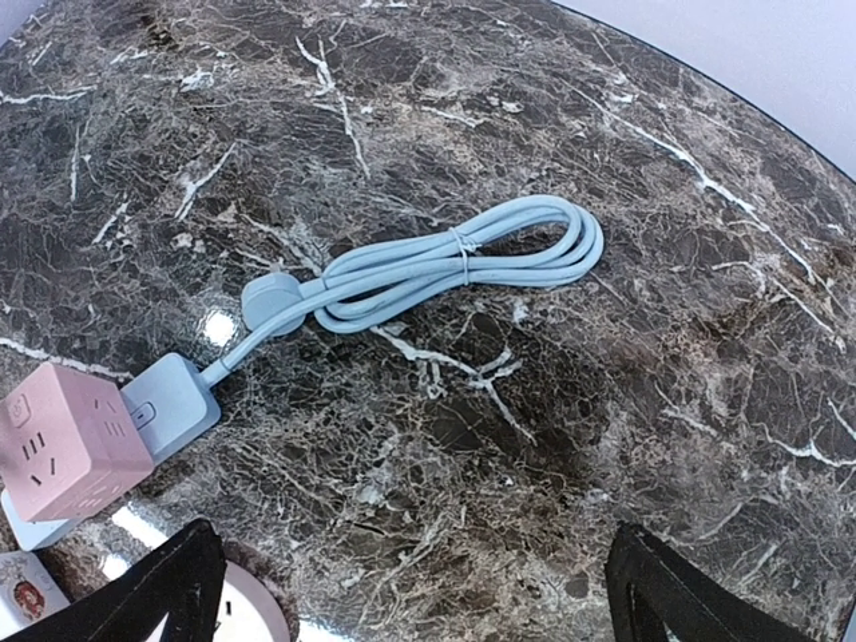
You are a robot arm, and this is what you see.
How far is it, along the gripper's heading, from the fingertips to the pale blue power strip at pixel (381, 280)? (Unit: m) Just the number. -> 0.168
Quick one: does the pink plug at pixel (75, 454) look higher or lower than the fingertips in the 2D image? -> higher
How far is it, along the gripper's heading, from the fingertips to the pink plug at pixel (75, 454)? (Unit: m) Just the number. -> 0.053
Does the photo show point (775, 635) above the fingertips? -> no
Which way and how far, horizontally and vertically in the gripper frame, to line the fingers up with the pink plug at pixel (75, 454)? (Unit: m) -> left by 0.148 and down by 0.031
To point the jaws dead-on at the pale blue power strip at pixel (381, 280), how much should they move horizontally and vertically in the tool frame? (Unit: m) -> left by 0.019 and up by 0.002
